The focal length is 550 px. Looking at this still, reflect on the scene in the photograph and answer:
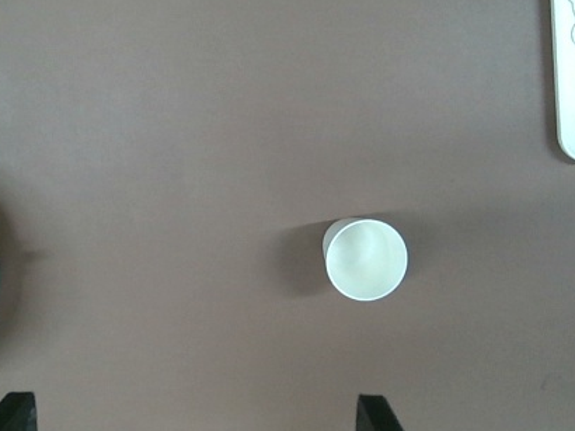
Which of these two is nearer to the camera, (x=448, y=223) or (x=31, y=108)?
(x=31, y=108)

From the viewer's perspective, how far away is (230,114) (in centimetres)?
56.5

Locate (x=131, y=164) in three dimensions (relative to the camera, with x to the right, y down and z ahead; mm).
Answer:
(-165, -53, 562)

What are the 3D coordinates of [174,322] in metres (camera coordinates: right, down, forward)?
(-0.125, 0.118, 0.591)

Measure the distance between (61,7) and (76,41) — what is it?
36 millimetres

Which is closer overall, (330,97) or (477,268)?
(330,97)

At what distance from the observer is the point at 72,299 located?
576 mm

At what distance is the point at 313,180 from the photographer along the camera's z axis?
584 mm

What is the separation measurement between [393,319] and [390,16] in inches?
12.65

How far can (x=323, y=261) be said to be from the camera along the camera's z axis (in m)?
0.597

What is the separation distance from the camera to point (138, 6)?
1.770ft

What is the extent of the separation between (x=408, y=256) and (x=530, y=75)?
0.225m

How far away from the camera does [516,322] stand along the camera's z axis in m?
0.628

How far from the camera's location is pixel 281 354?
608mm

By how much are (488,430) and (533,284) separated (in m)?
0.176

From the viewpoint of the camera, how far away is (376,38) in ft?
1.865

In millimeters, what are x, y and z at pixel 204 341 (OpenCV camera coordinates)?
(-93, 140, 597)

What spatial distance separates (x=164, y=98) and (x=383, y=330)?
0.346 meters

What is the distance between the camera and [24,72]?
0.537 meters

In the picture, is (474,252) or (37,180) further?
(474,252)

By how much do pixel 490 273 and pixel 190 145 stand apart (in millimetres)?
354
